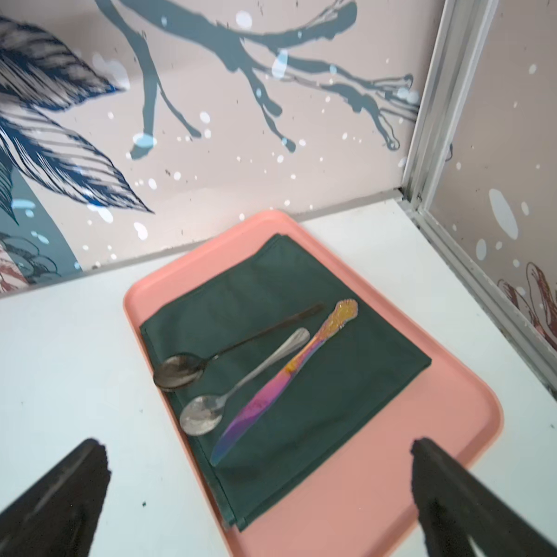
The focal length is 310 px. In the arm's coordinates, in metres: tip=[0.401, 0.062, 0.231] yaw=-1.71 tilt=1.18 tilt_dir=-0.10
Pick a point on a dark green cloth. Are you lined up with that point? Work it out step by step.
Dark green cloth: pixel (336, 390)
Where the gripper would land if lowered straight down: (281, 524)
Error right in the picture: about 0.061 m
Error up in the picture: about 0.103 m
Picture right, in the arm's axes = (cos(yaw), sin(yaw)) = (cos(-1.71), sin(-1.71)) = (-0.139, -0.990)
Picture up, in the arm's axes = (-sin(yaw), cos(yaw)) = (0.990, -0.139)
Move = error right * picture right + error up * picture up = 0.061 * (-0.139, -0.990) + 0.103 * (0.990, -0.139) = (0.093, -0.075) m
New position = tip + move = (0.401, 0.062) + (0.093, -0.075) = (0.494, -0.013) m
Length of the move = sqrt(0.093^2 + (-0.075)^2) = 0.119 m
Lined up (within 0.02 m)? 0.119 >= 0.02, so no
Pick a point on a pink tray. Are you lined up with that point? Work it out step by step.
Pink tray: pixel (360, 482)
Where the gripper would land if lowered straight down: (281, 524)
Error right in the picture: about 0.071 m
Error up in the picture: about 0.027 m
Picture right, in the arm's axes = (cos(yaw), sin(yaw)) = (cos(-1.71), sin(-1.71)) = (-0.139, -0.990)
Picture up, in the arm's axes = (-sin(yaw), cos(yaw)) = (0.990, -0.139)
Move = error right * picture right + error up * picture up = 0.071 * (-0.139, -0.990) + 0.027 * (0.990, -0.139) = (0.017, -0.074) m
New position = tip + move = (0.401, 0.062) + (0.017, -0.074) = (0.418, -0.012) m
Length of the move = sqrt(0.017^2 + (-0.074)^2) = 0.076 m
Lined up (within 0.02 m)? 0.076 >= 0.02, so no
